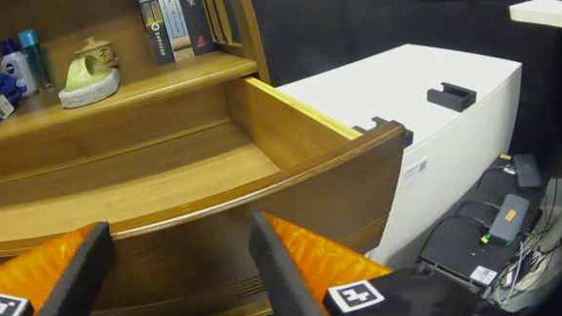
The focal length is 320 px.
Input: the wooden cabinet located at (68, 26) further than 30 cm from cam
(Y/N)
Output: Y
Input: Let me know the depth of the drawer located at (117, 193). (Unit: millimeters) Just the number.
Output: 365
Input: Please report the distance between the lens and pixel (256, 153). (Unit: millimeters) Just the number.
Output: 423
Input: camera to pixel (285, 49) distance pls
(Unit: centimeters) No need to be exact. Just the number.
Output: 111
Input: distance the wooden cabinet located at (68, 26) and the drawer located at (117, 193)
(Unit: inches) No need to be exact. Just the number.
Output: 19
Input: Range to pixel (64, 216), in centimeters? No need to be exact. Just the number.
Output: 32
